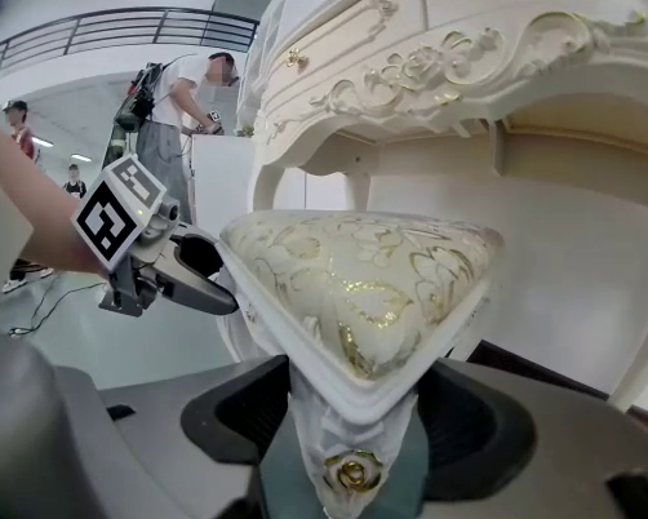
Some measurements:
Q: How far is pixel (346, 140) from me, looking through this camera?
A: 54.6 cm
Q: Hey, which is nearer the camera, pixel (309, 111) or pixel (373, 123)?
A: pixel (373, 123)
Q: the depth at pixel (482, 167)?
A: 32.6 cm
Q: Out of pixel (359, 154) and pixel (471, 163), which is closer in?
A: pixel (471, 163)
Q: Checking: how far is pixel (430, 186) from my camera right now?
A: 46.3 cm
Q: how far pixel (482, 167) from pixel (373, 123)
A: 34.1 cm
